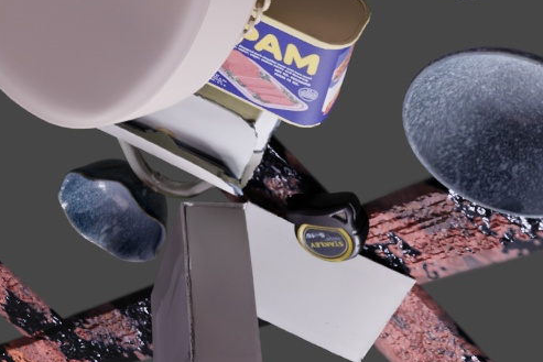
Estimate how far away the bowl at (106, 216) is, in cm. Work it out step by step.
Edges: (61, 207), (167, 207)
Real span ≈ 9.6 cm
Span in pixels = 167 - 61 = 106 px
Focal length ≈ 1010 px
Distance = focal length · real span / span in pixels = 1010 · 9.6 / 106 = 91.5 cm
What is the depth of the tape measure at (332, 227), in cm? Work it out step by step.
Edges: (286, 219), (368, 219)
Real span ≈ 6.7 cm
Span in pixels = 368 - 286 = 82 px
Distance = focal length · real span / span in pixels = 1010 · 6.7 / 82 = 82.5 cm
